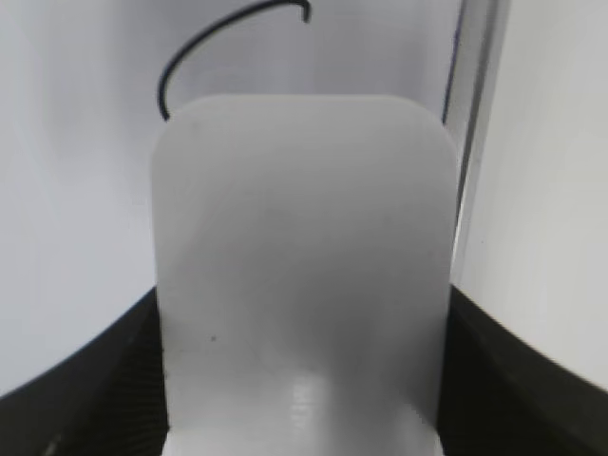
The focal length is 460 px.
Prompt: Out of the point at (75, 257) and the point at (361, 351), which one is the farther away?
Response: The point at (75, 257).

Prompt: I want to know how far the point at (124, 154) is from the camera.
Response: 7.1 inches.

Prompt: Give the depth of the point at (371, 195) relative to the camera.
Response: 3.7 inches.

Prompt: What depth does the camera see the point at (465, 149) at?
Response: 7.9 inches.

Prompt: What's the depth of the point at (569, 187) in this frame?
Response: 8.5 inches.

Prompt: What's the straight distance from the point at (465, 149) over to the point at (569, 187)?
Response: 2.2 inches.

